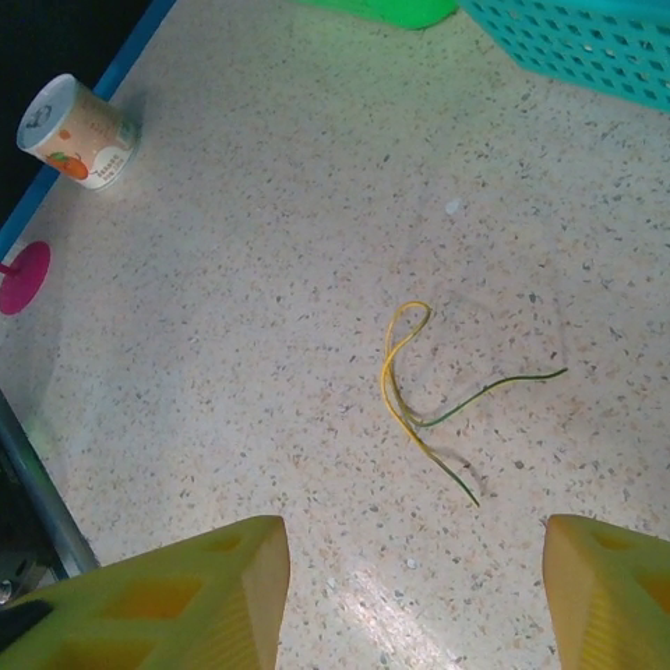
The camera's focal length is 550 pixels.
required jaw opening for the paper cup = 8.9 cm
